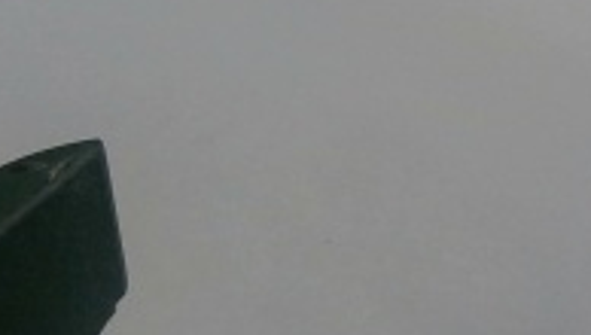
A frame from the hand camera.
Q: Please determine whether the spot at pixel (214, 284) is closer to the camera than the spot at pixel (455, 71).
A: Yes
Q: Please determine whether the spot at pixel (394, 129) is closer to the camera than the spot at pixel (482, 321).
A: No
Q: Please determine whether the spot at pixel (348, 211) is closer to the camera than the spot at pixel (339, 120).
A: Yes
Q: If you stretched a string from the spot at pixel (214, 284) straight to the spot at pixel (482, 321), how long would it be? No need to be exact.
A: 8 cm
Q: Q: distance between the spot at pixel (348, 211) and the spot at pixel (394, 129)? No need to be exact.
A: 5 cm
